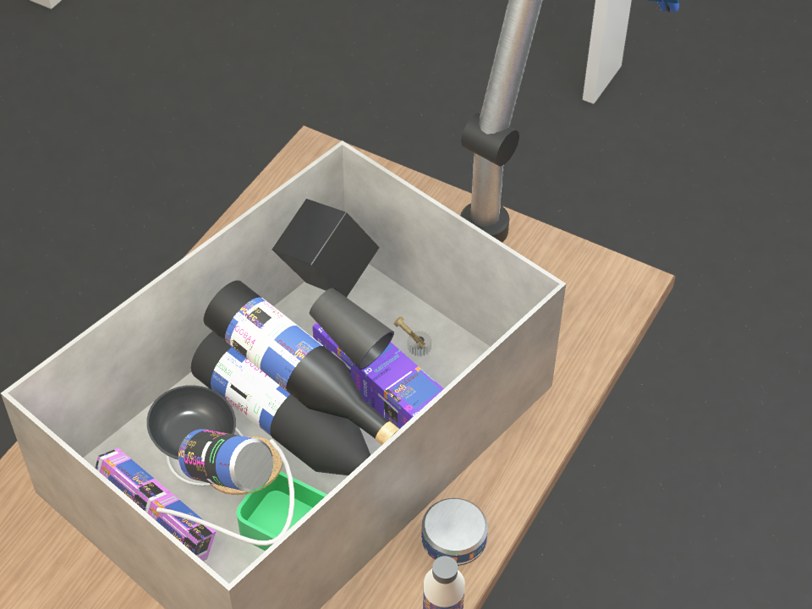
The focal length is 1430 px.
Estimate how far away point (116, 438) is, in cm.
195.6
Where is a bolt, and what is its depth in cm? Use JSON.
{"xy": [408, 331], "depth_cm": 203.0}
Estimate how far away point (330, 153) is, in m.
2.009
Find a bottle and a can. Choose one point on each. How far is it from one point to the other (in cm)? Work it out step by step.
Bottle: pixel (443, 585), depth ~ 169.5 cm
Can: pixel (454, 530), depth ~ 182.8 cm
Offset across the image ~ 4.7 cm
Depth offset = 182.8 - 169.5 = 13.3 cm
Distance = sqrt(offset across the image**2 + depth offset**2) = sqrt(4.7**2 + 13.3**2) = 14.1 cm
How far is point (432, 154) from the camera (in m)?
3.365
